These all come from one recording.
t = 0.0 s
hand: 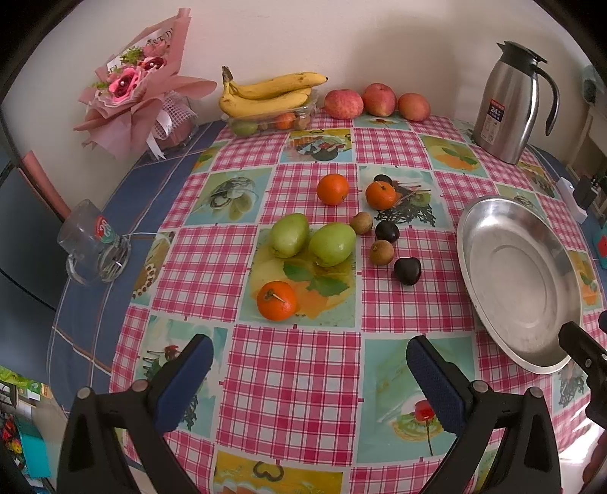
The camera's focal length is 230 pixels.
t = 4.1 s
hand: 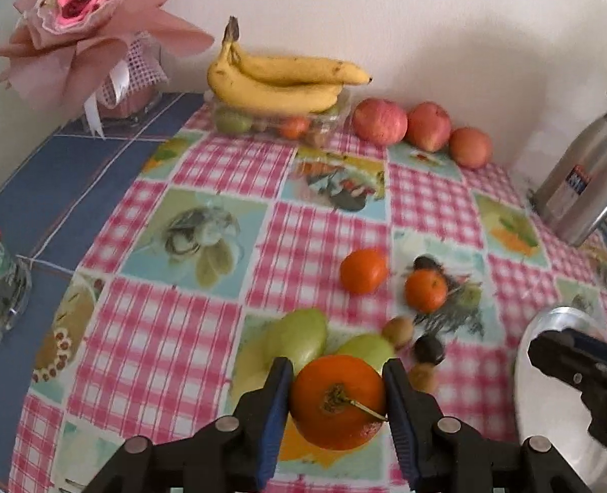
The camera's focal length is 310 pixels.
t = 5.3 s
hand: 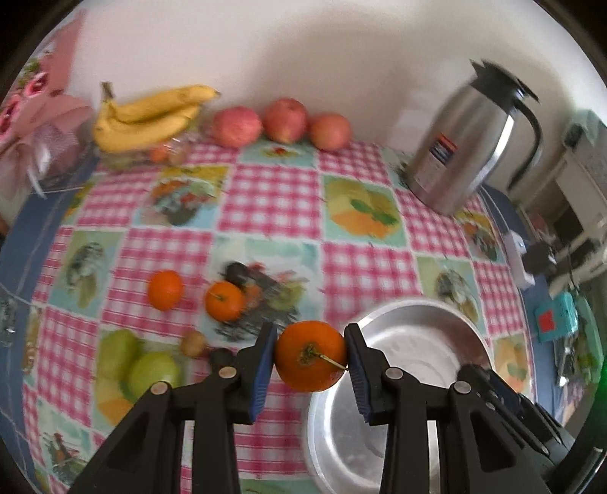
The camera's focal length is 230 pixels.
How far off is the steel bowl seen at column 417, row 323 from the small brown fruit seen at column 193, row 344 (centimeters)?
22.5 cm.
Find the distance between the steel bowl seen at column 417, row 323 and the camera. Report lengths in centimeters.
22.9 cm.
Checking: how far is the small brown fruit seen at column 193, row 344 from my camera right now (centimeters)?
17.5 cm.
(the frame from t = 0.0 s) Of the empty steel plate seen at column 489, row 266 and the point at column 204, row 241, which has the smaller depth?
The empty steel plate seen at column 489, row 266.
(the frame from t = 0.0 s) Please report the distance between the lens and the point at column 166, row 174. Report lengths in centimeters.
39.2 cm.
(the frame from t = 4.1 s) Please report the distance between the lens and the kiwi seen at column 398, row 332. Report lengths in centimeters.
22.3 cm.
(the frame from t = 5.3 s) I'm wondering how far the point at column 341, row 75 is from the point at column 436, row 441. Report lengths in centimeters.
53.4 cm.
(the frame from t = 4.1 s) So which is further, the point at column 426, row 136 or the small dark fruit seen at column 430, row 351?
The point at column 426, row 136.
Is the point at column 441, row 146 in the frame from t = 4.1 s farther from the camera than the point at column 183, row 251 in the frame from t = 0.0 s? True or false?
True.
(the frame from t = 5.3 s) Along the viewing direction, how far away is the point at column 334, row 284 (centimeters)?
24.7 cm.
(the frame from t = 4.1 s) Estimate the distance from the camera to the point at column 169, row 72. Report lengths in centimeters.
45.7 cm.
